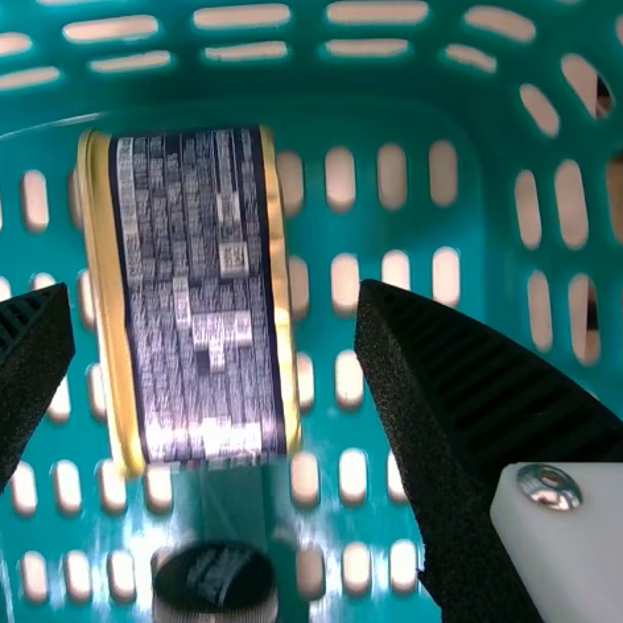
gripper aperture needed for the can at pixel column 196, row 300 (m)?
0.050 metres.
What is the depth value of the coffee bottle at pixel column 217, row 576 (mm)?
157 millimetres.
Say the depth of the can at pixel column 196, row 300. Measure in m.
0.132 metres.
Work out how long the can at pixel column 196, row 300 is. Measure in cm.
8.8 centimetres.
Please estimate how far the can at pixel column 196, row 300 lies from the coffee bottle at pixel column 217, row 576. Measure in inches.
3.5 inches.
